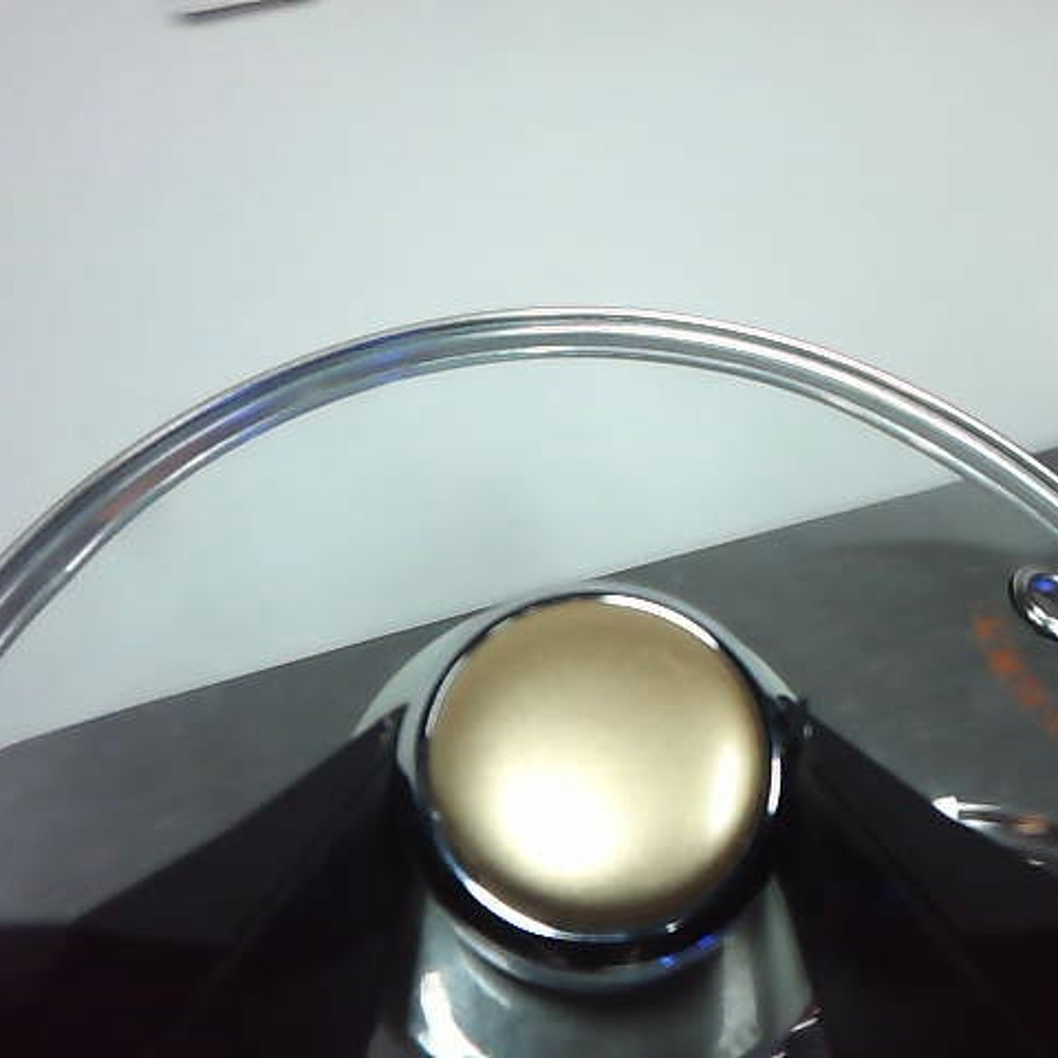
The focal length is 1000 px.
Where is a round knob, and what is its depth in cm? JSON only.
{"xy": [594, 743], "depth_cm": 9.9}
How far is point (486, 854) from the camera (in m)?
0.093
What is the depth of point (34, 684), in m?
0.778
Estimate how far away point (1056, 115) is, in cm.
76.0
